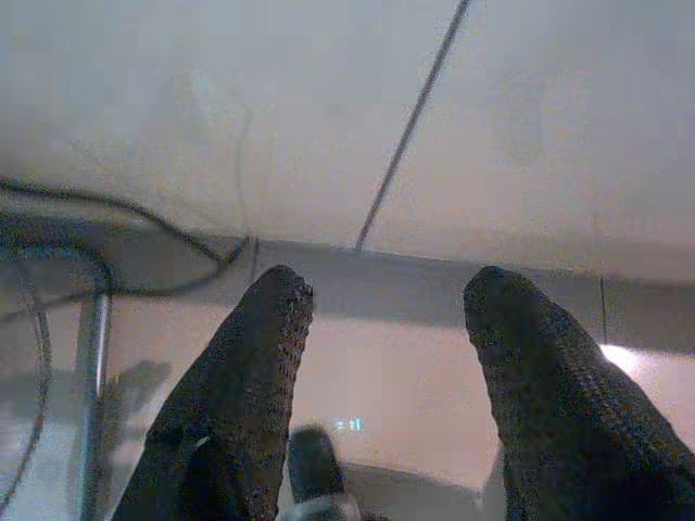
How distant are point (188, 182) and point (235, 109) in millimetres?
170

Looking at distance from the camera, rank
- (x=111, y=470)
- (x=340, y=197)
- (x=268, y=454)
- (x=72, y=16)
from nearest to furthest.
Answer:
1. (x=268, y=454)
2. (x=72, y=16)
3. (x=340, y=197)
4. (x=111, y=470)

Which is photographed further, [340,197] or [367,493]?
[367,493]

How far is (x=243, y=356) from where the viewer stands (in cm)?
7.1

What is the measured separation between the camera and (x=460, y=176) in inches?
15.90

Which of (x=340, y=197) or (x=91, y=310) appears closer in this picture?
(x=340, y=197)

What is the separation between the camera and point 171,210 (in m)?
0.555

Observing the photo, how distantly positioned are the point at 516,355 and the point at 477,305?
2.2 centimetres

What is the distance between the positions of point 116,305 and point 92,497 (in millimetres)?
266

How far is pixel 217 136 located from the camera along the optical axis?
1.184 ft

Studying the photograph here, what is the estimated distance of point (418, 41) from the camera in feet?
0.792

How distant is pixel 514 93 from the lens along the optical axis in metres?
0.280

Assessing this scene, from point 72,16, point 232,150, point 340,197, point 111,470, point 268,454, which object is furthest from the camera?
point 111,470

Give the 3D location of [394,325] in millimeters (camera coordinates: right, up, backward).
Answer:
(60, -97, -664)

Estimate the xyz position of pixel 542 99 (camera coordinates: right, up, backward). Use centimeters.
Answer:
(12.1, 10.4, -28.4)

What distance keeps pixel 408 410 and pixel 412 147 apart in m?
0.426

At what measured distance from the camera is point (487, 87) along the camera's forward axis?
27.5 cm

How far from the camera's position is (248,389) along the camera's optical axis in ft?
0.219

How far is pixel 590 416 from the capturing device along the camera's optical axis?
0.202 feet

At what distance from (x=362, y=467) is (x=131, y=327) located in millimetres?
382

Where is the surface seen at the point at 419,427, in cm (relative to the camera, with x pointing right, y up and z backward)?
(9.5, -24.3, -64.3)

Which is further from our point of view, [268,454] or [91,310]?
[91,310]

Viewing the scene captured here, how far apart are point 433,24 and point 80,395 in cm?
62.8
